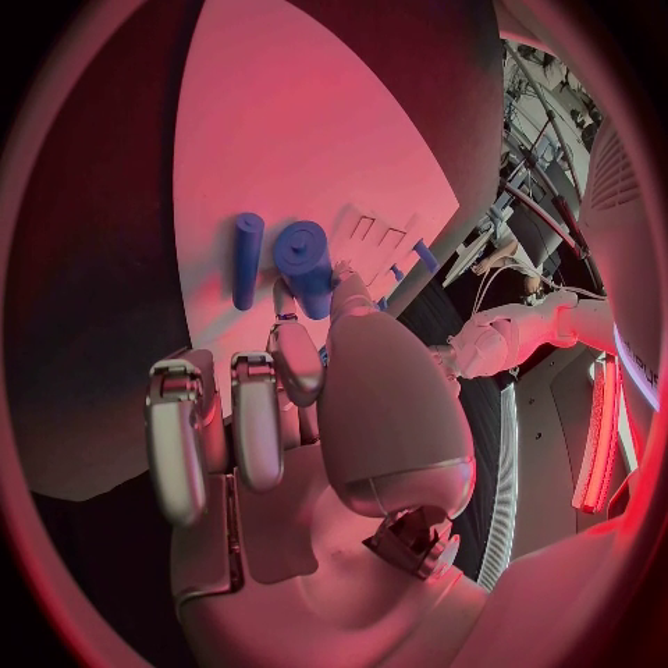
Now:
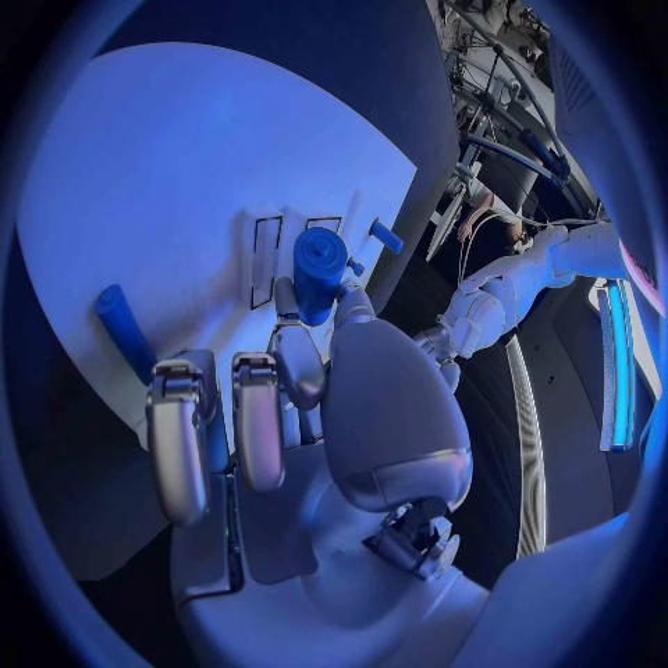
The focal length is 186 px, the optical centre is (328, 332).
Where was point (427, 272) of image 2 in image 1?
[441, 297]
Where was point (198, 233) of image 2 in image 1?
[320, 205]
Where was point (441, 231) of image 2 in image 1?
[462, 262]
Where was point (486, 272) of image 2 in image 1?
[498, 311]
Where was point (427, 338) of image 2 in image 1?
[437, 353]
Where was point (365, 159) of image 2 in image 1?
[428, 191]
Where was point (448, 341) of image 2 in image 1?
[455, 360]
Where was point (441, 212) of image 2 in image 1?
[466, 244]
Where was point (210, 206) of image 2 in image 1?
[335, 190]
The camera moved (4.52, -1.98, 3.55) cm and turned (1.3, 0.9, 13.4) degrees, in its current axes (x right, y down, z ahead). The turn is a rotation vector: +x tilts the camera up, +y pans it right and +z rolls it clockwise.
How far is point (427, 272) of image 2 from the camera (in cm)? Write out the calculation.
In image 1: (441, 297)
Lens distortion: too large to triangulate
Depth by eye ≈ 197.8 cm
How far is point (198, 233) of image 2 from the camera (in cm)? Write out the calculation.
In image 1: (320, 205)
Lens distortion: too large to triangulate
Depth by eye ≈ 7.7 cm
